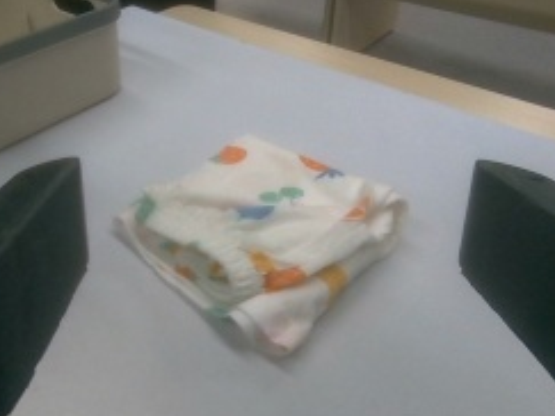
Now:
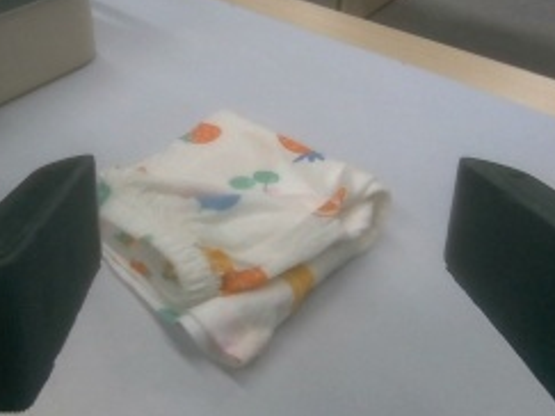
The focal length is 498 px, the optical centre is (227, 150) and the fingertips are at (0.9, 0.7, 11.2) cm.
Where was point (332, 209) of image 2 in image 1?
[359, 214]
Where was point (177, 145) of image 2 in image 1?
[208, 165]
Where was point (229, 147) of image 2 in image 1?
[256, 166]
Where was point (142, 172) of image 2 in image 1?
[181, 188]
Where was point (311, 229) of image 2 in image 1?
[342, 233]
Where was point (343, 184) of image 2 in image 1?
[366, 194]
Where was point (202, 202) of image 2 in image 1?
[240, 212]
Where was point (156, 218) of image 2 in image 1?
[200, 227]
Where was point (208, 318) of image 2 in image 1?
[256, 312]
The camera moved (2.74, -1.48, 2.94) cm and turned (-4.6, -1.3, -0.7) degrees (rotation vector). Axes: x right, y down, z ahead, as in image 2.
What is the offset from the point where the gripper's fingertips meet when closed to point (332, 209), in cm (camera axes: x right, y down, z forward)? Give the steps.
In image 1: (359, 214)
Lens distortion: small
Without the rotation = (359, 214) rotated by (4.6, 1.3, 0.7) degrees = (370, 176)
Shift in x = 370 - 332 = 38 px
Pixels from centre = 370 - 227 = 143 px
Depth = (focal length * move right - pixels from centre * move ahead) / shift = (498 * 2.74 - 143 * 2.94) / 38 = (1364.52 - 420.42) / 38 = 944.1 / 38 = 24.8 cm
Right of the camera = (x - centre x) * depth / focal length = (332 - 227) * 24.8 / 498 = 5.2 cm
Down from the camera = (y - centre y) * depth / focal length = (209 - 150) * 24.8 / 498 = 2.9 cm
From the fingertips = (right, down, depth) - fingertips = (5.2, 2.9, 24.8) - (0.9, 0.7, 11.2) = (4.3, 2.2, 13.6) cm
Between the fingers? no
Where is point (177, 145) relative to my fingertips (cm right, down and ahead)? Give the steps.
In image 1: (208, 165)
Lens distortion: small
Without the rotation = (208, 165) rotated by (4.6, 1.3, 0.7) degrees = (219, 125)
Shift in x = 219 - 177 = 42 px
Pixels from centre = 219 - 227 = -8 px
Depth = (focal length * move right - pixels from centre * move ahead) / shift = (498 * 2.74 - (-8) * 2.94) / 42 = (1364.52 - (-23.52)) / 42 = 1388.04 / 42 = 33.0 cm
Right of the camera = (x - centre x) * depth / focal length = (177 - 227) * 33.0 / 498 = -3.3 cm
Down from the camera = (y - centre y) * depth / focal length = (145 - 150) * 33.0 / 498 = -0.3 cm
From the fingertips = (right, down, depth) - fingertips = (-3.3, -0.3, 33.0) - (0.9, 0.7, 11.2) = (-4.2, -1.0, 21.8) cm
Between the fingers? no
